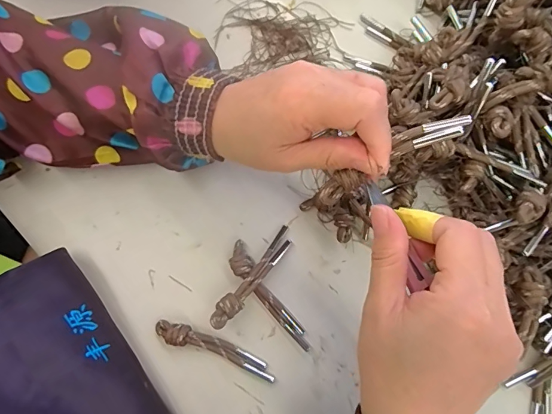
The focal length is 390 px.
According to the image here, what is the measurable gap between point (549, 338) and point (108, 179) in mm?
347

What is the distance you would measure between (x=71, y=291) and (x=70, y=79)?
0.136 m

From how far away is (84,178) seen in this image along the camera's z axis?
0.314 m

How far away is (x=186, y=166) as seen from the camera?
281mm

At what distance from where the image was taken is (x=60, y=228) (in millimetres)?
304

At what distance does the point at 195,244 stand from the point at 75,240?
0.092 metres

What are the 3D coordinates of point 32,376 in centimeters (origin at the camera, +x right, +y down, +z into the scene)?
(-13.7, 9.5, 22.1)

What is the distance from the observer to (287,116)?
0.204m

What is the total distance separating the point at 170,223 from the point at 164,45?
5.18 inches

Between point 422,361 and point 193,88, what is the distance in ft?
0.640

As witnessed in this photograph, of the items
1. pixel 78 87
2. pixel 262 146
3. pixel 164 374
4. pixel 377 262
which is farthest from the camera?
pixel 164 374

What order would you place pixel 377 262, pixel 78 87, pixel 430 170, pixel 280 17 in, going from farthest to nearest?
1. pixel 280 17
2. pixel 430 170
3. pixel 78 87
4. pixel 377 262

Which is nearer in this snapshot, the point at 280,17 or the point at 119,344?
the point at 119,344

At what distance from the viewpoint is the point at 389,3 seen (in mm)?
351

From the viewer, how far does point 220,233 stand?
0.308 m

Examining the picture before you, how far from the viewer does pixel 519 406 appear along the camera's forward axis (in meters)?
0.284

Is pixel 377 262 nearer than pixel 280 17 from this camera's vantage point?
Yes

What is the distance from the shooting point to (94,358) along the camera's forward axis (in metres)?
0.242

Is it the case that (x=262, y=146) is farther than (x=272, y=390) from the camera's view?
No

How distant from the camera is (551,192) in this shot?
27.3cm

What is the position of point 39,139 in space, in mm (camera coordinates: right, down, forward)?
(-165, -47, 273)

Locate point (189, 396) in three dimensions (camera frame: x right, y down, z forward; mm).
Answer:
(-61, 133, 275)

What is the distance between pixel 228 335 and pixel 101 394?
0.297 ft
